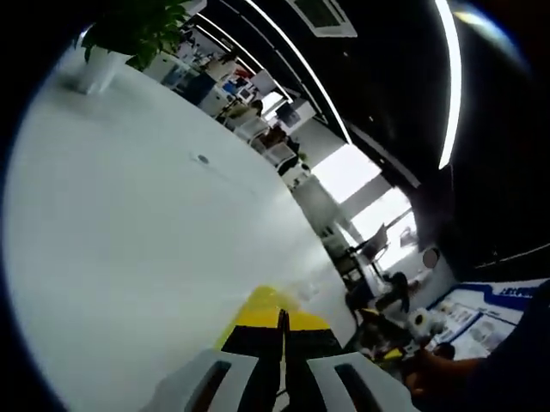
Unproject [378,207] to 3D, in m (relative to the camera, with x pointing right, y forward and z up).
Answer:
(2.554, 4.486, 0.464)

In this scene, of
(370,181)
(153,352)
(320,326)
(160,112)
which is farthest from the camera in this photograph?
(370,181)

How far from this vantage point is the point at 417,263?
3.35 metres

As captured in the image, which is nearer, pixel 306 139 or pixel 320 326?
pixel 320 326

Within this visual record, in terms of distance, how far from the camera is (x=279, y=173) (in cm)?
354.3

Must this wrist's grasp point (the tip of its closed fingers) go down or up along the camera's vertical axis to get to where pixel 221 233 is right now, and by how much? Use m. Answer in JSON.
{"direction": "up", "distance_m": 0.032}

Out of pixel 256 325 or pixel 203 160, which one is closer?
pixel 256 325

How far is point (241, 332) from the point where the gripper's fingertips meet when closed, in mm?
49

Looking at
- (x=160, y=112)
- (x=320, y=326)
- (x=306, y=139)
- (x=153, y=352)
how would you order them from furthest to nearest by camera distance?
(x=306, y=139) → (x=160, y=112) → (x=153, y=352) → (x=320, y=326)

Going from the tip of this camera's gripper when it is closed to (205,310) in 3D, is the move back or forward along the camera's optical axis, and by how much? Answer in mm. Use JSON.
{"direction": "forward", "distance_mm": 82}

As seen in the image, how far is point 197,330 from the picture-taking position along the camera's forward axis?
0.17 m

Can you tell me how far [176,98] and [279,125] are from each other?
3.17 m

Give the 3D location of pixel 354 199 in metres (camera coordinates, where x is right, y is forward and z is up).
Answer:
(1.972, 4.862, 0.700)

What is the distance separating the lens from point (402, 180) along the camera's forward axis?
405.5cm

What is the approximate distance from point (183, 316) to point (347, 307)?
0.64m

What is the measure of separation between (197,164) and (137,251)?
0.32 meters

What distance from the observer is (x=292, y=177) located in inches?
175.78

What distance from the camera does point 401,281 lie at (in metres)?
1.43

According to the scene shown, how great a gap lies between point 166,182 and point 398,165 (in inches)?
177.02

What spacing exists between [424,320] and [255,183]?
72.0 centimetres

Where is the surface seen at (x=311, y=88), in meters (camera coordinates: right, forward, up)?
(0.803, 4.305, 4.072)

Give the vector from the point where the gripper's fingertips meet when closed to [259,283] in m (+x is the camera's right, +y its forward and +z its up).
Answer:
(-0.046, 0.217, -0.066)

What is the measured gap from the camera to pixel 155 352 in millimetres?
113

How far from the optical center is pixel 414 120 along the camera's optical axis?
201.3 centimetres

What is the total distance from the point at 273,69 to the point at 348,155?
416.8cm

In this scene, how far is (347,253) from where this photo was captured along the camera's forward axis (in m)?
1.01

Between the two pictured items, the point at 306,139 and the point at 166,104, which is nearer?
the point at 166,104
